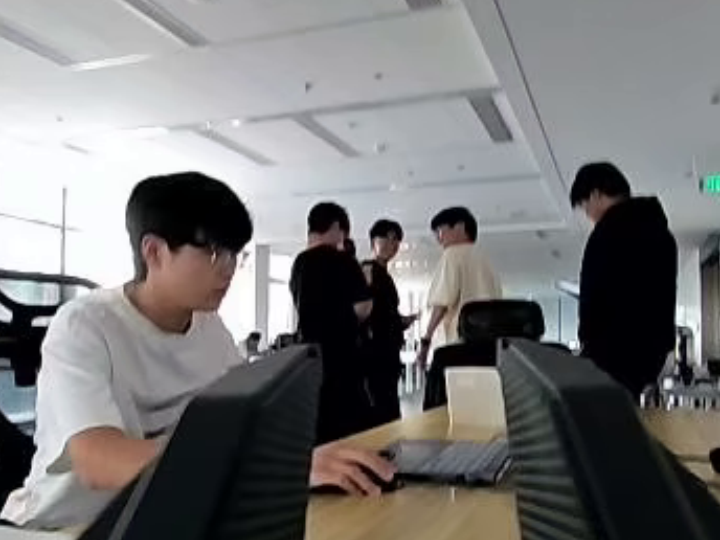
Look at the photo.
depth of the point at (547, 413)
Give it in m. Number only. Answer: 0.073
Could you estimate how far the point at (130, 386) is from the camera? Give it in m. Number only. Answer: 0.972
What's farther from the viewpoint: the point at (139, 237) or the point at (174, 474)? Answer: point at (139, 237)
